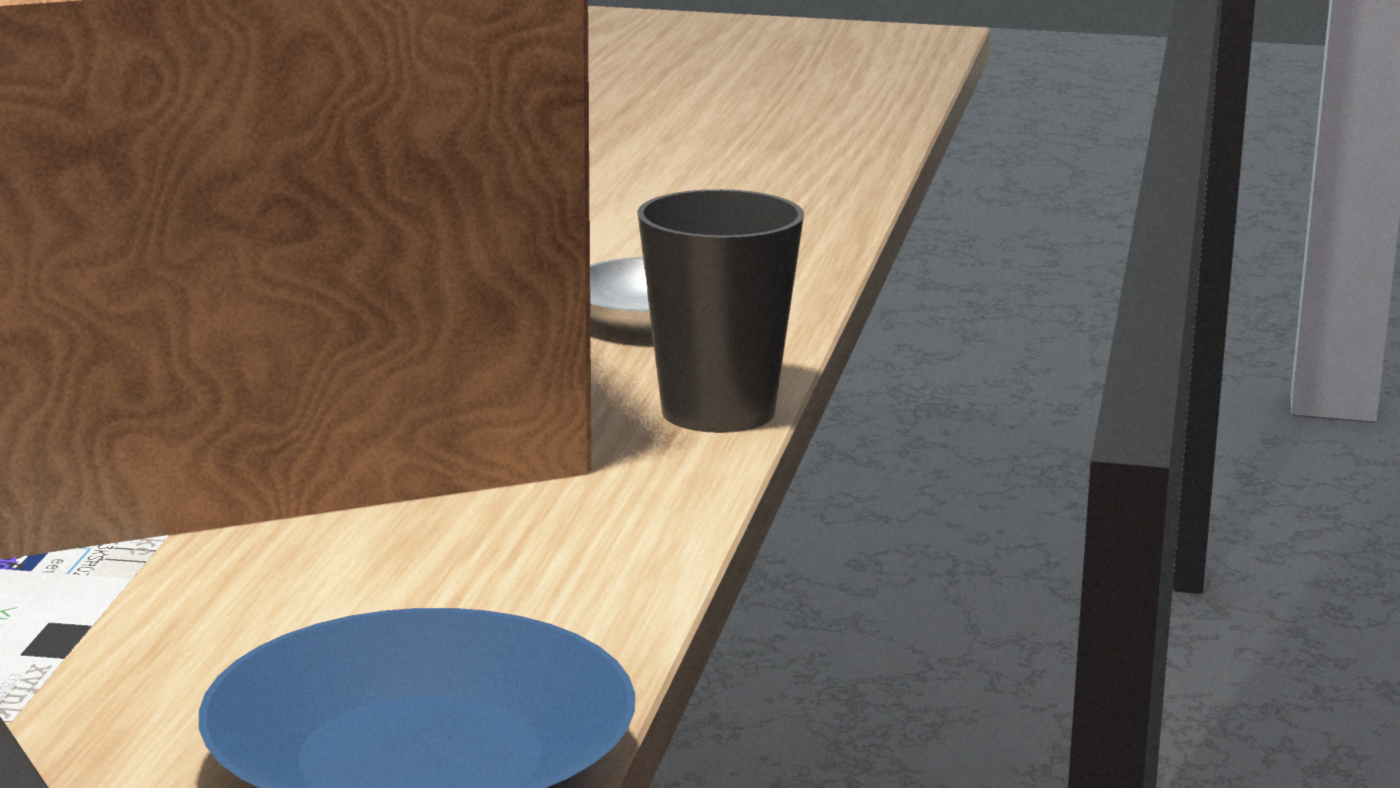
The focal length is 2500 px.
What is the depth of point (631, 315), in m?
1.324
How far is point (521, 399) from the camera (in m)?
1.144
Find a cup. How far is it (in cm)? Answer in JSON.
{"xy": [719, 302], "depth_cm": 118.9}
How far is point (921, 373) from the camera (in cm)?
347.7
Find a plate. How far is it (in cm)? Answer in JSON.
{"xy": [418, 703], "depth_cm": 94.8}
